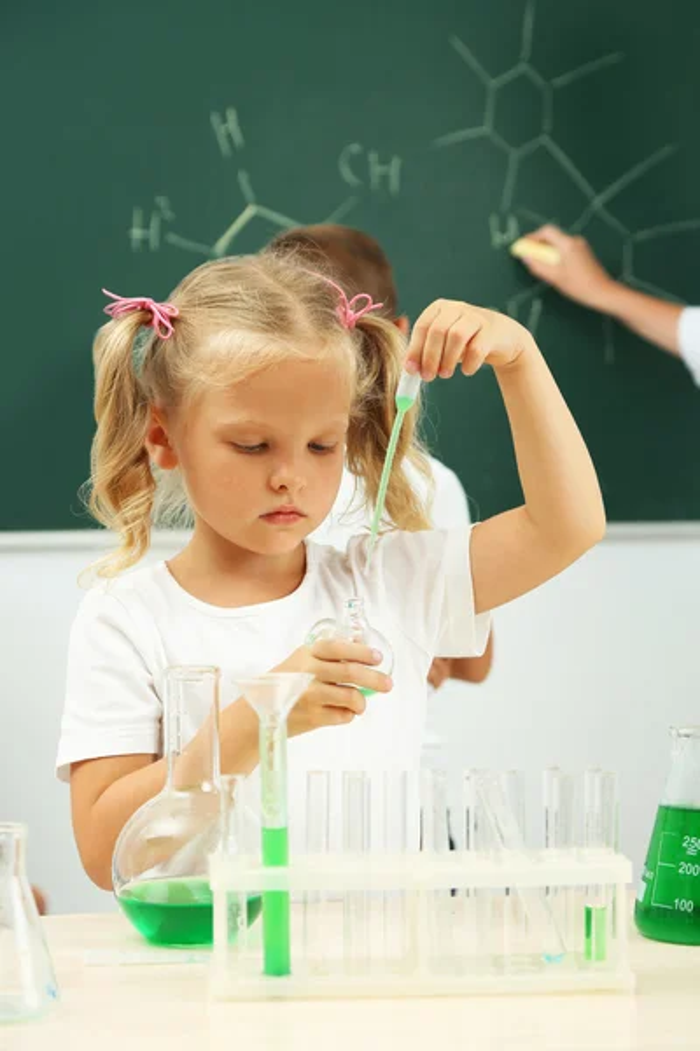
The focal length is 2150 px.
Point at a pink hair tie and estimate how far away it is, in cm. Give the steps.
Location: (147, 305)
Edge pixels: (102, 289), (172, 323)
Apparent size = sqrt((172 - 102)^2 + (323 - 289)^2) = 78 px
Actual size: about 5.9 cm
Distance = focal length * actual size / apparent size = 2150 * 5.9 / 78 = 162.6 cm
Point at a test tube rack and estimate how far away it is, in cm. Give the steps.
Location: (431, 906)
Edge pixels: (214, 916), (627, 899)
Apparent size = sqrt((627 - 214)^2 + (916 - 899)^2) = 413 px
Actual size: about 22.7 cm
Distance = focal length * actual size / apparent size = 2150 * 22.7 / 413 = 118.2 cm
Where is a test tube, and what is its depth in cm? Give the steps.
Location: (314, 850)
Edge pixels: (314, 966), (319, 771)
Apparent size = sqrt((319 - 314)^2 + (966 - 771)^2) = 195 px
Actual size: about 10.8 cm
Distance = focal length * actual size / apparent size = 2150 * 10.8 / 195 = 119.1 cm
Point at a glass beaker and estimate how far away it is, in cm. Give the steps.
Location: (179, 822)
Edge pixels: (161, 945), (196, 668)
Apparent size = sqrt((196 - 161)^2 + (945 - 668)^2) = 279 px
Actual size: about 16.3 cm
Distance = focal length * actual size / apparent size = 2150 * 16.3 / 279 = 125.6 cm
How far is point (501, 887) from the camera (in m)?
1.174
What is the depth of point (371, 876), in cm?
116.3
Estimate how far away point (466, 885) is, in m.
1.167
